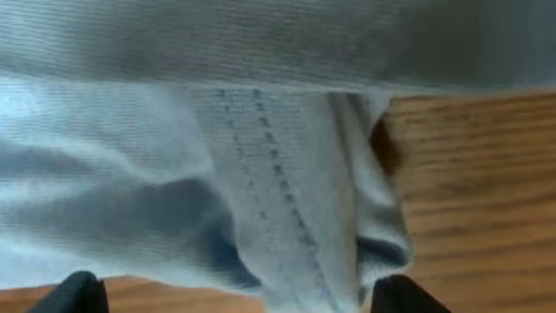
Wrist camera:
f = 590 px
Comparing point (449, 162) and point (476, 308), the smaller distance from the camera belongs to point (449, 162).
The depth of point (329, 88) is 8.7 centimetres.
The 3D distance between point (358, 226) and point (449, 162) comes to 2.8 centimetres.
